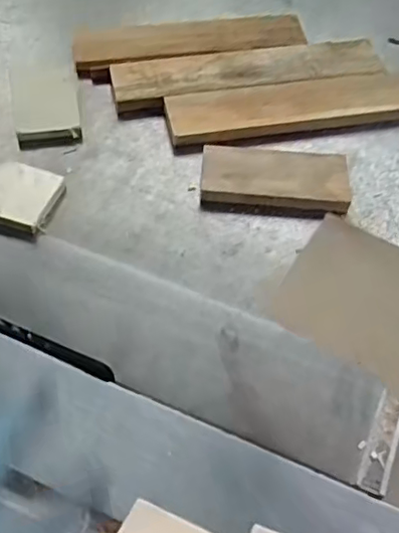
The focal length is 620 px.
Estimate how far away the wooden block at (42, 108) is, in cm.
64.2
